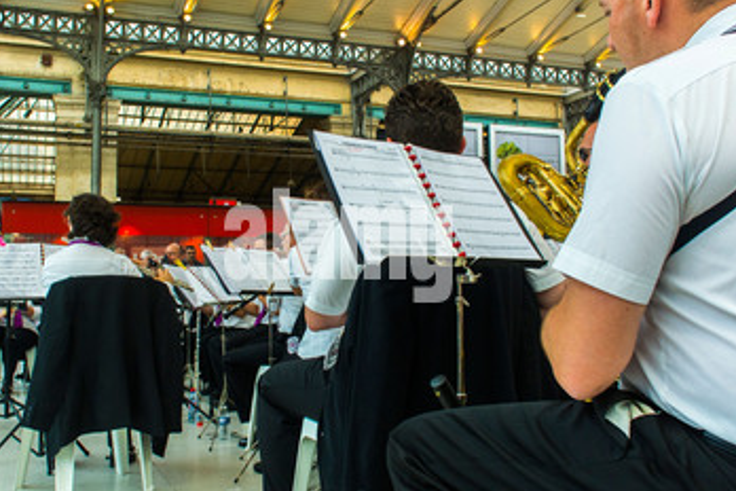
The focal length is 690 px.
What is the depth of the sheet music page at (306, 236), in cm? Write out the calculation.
Opposite edges: (283, 196), (309, 274)
True size ≈ 33.8 cm
Size in the image = sqrt((309 - 283)^2 + (274 - 196)^2) = 82 px
Depth = focal length * true size / size in the image = 690 * 33.8 / 82 = 284.4 cm
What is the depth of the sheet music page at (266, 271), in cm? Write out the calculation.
Opposite edges: (246, 287), (294, 288)
True size ≈ 26.6 cm
Size in the image = sqrt((294 - 246)^2 + (288 - 287)^2) = 48 px
Depth = focal length * true size / size in the image = 690 * 26.6 / 48 = 382.4 cm
